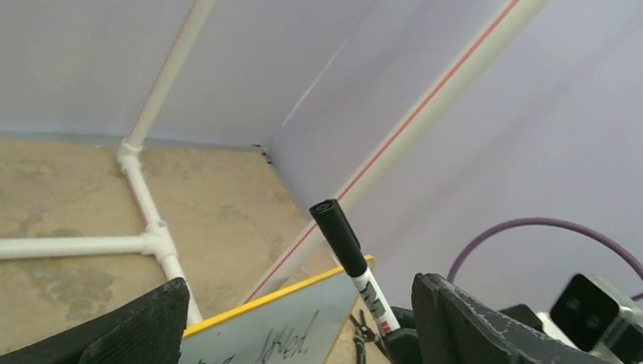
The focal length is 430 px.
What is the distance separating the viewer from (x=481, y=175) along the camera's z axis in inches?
32.43

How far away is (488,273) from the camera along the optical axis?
32.11 inches

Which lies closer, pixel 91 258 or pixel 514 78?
pixel 91 258

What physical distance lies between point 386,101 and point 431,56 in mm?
131

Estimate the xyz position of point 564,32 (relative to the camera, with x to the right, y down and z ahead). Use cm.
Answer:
(41.6, -25.5, 74.0)

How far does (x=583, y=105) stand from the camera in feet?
2.368

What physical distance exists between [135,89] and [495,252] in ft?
2.379

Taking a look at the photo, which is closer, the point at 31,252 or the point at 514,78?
the point at 31,252

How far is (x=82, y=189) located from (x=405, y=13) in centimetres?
70.2

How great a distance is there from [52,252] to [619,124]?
863mm

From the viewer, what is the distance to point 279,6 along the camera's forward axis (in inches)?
32.74

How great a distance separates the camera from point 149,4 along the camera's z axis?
679 mm

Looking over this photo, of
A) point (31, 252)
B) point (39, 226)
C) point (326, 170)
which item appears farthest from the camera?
point (326, 170)

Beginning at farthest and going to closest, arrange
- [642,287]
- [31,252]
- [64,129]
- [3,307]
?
[64,129], [642,287], [31,252], [3,307]

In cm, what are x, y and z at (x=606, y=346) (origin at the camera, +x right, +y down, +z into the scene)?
(17.9, 10.3, 25.8)

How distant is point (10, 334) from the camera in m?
0.474

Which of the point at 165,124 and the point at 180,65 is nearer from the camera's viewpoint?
the point at 180,65

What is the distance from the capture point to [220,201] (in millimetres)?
863

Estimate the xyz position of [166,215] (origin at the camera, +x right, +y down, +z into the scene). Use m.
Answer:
(-0.268, 0.058, 0.747)

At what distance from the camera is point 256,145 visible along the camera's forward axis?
3.660 ft

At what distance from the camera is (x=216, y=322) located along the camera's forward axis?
314 millimetres

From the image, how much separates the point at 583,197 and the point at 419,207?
302 millimetres

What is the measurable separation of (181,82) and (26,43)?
258 millimetres
